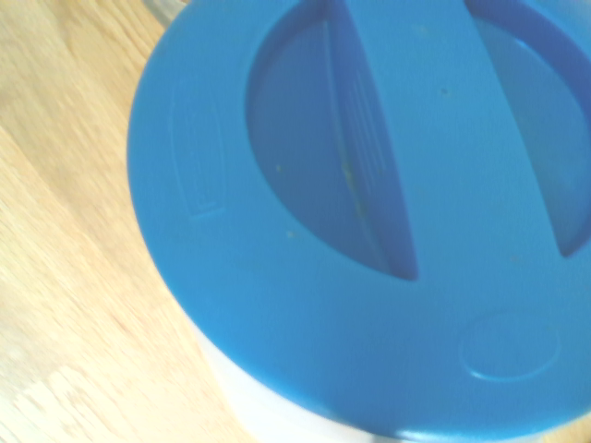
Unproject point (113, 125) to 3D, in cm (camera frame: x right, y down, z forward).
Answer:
(-10.2, -5.1, 31.4)

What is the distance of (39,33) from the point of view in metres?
0.286

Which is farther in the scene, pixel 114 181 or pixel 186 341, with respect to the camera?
pixel 186 341

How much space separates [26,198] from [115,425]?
167 mm

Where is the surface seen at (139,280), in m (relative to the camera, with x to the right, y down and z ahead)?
(-0.098, 0.040, 0.352)

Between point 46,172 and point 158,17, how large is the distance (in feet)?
0.341

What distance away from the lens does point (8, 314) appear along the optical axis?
1.080 ft

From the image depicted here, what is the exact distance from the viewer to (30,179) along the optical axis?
0.309m

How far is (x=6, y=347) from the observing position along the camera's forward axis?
1.098ft

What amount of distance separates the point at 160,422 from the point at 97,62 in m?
0.244

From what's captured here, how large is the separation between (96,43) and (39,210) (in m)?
0.098

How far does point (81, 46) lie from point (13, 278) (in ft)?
0.449

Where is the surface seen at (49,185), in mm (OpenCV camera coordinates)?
(-137, -17, 313)

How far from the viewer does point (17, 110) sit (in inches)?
11.61

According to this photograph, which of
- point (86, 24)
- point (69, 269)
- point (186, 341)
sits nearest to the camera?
point (86, 24)

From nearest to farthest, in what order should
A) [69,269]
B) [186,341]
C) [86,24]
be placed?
[86,24]
[69,269]
[186,341]

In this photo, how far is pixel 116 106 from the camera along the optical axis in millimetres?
311

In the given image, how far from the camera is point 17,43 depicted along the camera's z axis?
284 millimetres

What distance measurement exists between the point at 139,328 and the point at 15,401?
0.085 m

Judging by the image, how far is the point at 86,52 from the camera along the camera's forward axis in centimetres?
29.6

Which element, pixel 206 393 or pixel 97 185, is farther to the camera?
pixel 206 393

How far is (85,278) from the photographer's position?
339 mm

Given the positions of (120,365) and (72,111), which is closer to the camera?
(72,111)
